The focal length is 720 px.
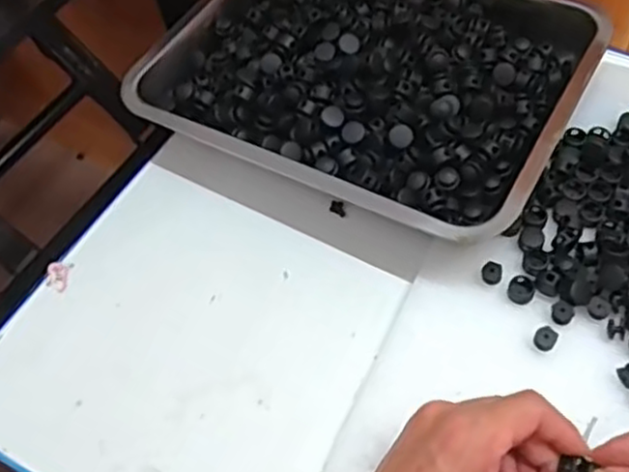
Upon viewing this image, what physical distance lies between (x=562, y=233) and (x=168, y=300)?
0.886 ft

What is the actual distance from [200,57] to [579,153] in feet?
1.025

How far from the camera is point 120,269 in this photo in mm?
520

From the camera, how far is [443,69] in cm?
52.0

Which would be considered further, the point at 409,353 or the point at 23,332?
the point at 23,332

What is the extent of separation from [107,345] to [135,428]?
0.201 ft

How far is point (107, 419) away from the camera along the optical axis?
0.465m

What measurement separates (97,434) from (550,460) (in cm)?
27.1

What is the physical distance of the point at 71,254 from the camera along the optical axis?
1.753ft

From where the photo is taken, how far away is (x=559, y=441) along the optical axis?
14.46 inches

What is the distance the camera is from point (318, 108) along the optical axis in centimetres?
51.6

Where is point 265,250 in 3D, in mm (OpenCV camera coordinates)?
(-33, 10, 511)

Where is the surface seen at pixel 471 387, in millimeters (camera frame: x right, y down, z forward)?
(96, 92, 433)

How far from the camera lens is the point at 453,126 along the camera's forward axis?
49.7 cm

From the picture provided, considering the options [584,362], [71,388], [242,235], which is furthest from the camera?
[242,235]

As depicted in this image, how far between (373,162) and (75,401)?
0.796 feet

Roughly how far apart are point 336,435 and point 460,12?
13.38 inches

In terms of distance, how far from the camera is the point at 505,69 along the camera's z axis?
1.692 feet

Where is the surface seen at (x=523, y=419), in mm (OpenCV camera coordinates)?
(105, 92, 354)

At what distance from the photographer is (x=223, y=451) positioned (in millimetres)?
439

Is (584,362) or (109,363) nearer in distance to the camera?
(584,362)

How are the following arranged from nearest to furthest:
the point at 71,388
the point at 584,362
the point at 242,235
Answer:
the point at 584,362, the point at 71,388, the point at 242,235

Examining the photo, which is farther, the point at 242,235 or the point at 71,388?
the point at 242,235
